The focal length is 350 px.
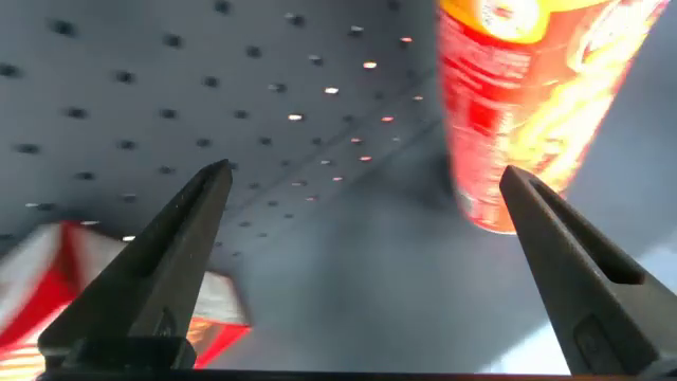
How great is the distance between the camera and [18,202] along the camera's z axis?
6.02 inches

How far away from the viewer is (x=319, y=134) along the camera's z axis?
22.2 cm

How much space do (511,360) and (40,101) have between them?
0.25 m

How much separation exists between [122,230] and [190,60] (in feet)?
0.35

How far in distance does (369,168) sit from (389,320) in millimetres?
113

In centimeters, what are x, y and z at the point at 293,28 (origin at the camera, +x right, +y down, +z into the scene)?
(-2.1, -7.8, 16.0)

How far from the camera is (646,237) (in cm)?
20.8

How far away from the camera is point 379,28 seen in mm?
184

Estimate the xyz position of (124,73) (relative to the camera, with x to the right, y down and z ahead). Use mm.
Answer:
(-86, -49, 138)

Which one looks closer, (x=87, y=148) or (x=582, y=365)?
(x=582, y=365)

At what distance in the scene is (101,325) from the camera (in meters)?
0.07

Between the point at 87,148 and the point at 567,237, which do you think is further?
the point at 87,148

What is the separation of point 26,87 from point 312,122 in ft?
0.43

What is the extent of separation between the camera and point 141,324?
7.0 cm

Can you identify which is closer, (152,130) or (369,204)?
(152,130)

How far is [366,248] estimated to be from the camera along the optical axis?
0.25 m

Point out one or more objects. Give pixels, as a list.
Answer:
- back can (530, 95)

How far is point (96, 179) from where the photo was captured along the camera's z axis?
0.17m
